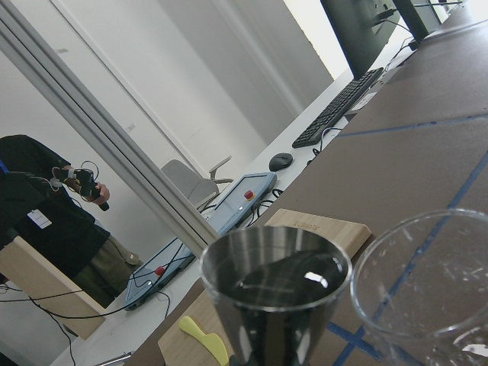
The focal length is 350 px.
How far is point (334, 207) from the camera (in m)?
0.604
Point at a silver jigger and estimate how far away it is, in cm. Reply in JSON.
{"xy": [275, 280], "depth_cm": 19.4}
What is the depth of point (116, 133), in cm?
62.1
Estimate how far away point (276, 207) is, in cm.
75.3
